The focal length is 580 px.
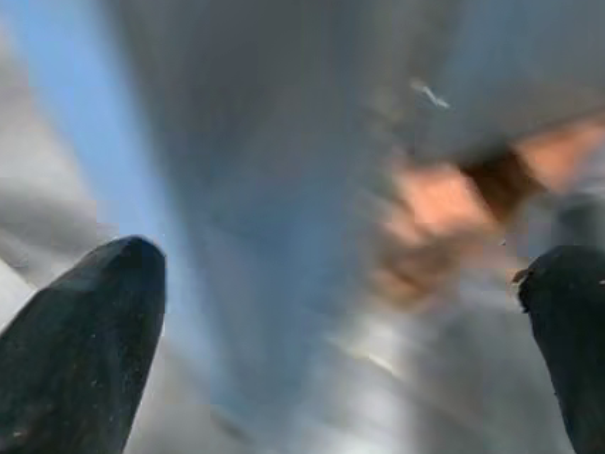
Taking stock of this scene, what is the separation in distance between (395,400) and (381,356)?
2.70 inches

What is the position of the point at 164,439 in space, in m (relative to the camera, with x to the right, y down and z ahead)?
(-0.205, 0.316, 0.846)

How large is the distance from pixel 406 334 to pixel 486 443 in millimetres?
193

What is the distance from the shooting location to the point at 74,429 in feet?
0.207

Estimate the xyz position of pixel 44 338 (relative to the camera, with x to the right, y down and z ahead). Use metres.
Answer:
(-0.030, 0.013, 0.066)

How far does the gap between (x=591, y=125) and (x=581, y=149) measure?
3.6 cm

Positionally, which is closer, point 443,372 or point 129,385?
point 129,385

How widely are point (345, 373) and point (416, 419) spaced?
12.2 cm

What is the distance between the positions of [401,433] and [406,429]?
0.010m

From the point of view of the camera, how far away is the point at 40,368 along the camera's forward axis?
6.3cm

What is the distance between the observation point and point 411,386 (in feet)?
2.815

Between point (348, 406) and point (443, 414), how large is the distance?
0.459 feet

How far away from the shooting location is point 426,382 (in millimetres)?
860

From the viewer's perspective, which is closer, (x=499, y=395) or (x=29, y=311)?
(x=29, y=311)

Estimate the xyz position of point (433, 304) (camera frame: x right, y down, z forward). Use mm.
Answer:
(204, 121, 890)

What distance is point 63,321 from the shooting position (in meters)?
0.069

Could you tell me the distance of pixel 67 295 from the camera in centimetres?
7.5

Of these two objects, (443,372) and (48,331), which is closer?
(48,331)

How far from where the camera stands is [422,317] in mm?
900

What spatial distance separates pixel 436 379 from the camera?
86.2 centimetres

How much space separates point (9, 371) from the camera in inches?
2.41
